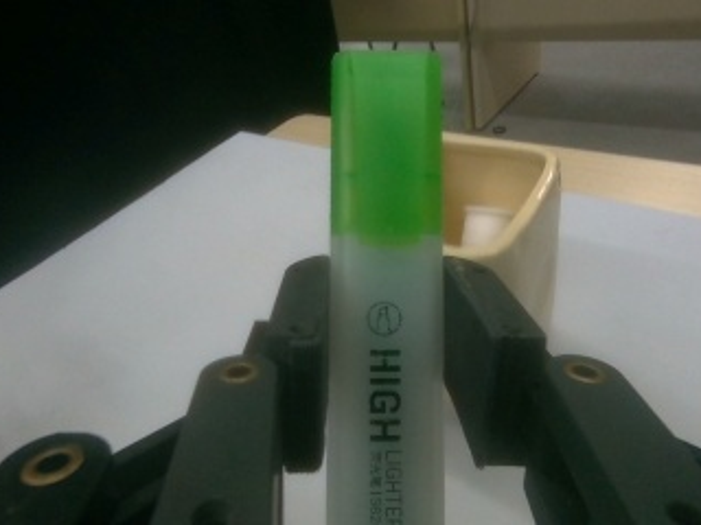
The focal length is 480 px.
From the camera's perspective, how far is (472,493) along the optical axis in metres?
0.22

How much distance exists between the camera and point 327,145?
558mm

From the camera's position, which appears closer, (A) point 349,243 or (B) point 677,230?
(A) point 349,243

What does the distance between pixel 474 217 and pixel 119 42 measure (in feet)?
3.88

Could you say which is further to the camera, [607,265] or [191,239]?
[191,239]

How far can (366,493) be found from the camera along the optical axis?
78 mm

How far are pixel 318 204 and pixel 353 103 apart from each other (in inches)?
13.86

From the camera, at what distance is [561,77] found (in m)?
2.04

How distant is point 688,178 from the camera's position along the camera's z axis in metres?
0.38

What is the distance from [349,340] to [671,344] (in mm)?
240

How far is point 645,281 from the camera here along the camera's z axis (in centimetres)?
28.6

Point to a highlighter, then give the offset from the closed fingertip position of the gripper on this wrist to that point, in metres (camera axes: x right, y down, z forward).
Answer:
[386,274], offset (-0.001, -0.004, -0.030)

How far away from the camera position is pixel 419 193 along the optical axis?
82 millimetres

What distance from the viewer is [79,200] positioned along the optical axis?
1.12 m

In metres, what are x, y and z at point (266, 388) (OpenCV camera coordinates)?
(-0.011, 0.017, 0.064)

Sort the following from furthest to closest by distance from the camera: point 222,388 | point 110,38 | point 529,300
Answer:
point 110,38 → point 529,300 → point 222,388

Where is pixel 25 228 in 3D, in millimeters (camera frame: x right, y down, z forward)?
(-724, -76, 1042)

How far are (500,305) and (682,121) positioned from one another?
193.8 centimetres
